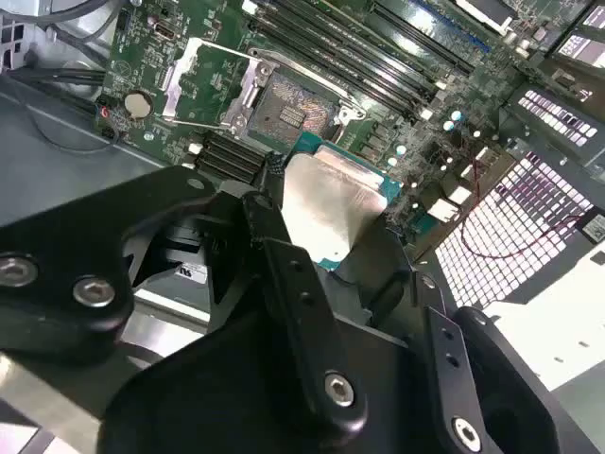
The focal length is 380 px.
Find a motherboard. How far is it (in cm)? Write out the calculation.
Pixel: (217, 84)
Edges: (96, 118), (498, 118)
Apparent span = 498 - 96 = 402 px
Real span ~ 32.9 cm
Depth = focal length * real span / apparent span = 380 * 32.9 / 402 = 31.1 cm
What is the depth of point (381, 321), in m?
0.113
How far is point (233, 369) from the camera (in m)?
0.065
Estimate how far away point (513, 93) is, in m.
0.290
